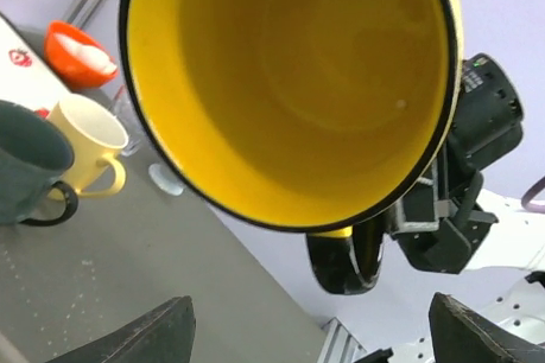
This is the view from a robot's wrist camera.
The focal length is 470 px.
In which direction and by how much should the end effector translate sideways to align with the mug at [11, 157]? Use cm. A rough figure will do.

26 cm to the left

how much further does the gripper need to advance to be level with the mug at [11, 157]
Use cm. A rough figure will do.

Roughly 23 cm

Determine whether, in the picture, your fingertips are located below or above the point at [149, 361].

Above

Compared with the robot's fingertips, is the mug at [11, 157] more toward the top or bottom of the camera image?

Top

